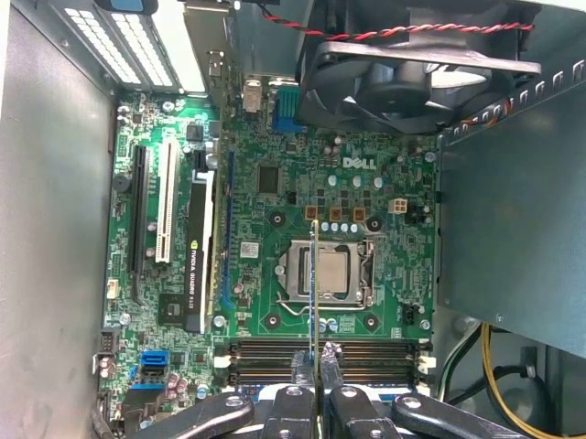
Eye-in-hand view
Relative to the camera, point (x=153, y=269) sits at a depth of 26 centimetres.
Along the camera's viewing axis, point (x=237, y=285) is 27 centimetres out.
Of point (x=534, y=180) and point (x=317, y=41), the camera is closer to point (x=317, y=41).
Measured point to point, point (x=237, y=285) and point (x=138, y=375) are 9 centimetres apart.
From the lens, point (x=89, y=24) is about 18 centimetres away.
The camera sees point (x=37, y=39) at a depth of 17 centimetres.
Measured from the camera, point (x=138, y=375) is 25 centimetres away.
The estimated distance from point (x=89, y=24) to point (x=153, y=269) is 15 centimetres.
